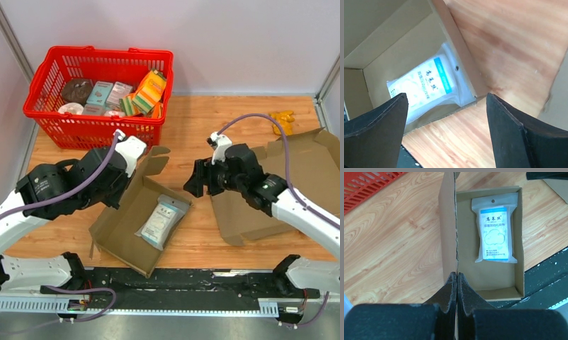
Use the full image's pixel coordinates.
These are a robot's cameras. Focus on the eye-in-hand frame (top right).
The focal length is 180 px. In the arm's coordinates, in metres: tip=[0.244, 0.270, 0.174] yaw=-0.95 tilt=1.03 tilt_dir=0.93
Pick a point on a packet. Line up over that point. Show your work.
Packet: pixel (427, 84)
Where the gripper would land: (477, 95)
Gap right in the picture ≈ -0.084 m
Gap up in the picture ≈ 0.017 m
Picture right, in the arm's axes = (cos(yaw), sin(yaw)) = (cos(-0.95), sin(-0.95)) = (0.582, -0.813)
Picture up, in the arm's axes = (-sin(yaw), cos(yaw)) = (0.813, 0.582)
Move = gap right · picture right + gap up · picture up = -0.084 · (0.582, -0.813) + 0.017 · (0.813, 0.582) = (-0.035, 0.078) m
Target = tip + move = (0.244, 0.270) + (-0.035, 0.078) = (0.209, 0.348) m
Distance to move = √((-0.035)² + 0.078²) = 0.085 m
Lined up before moving (within 0.02 m)? 0.085 ≥ 0.02, so no
